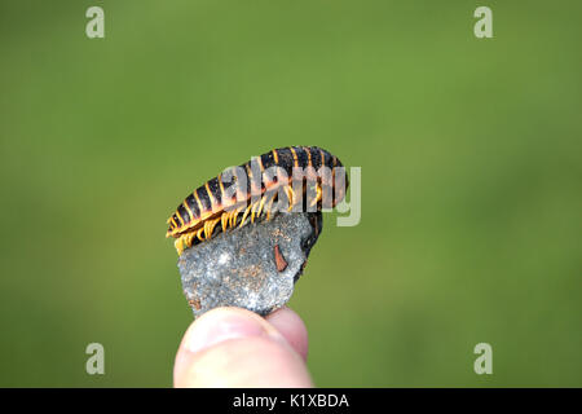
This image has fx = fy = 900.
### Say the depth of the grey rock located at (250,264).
I'd estimate 14 centimetres.

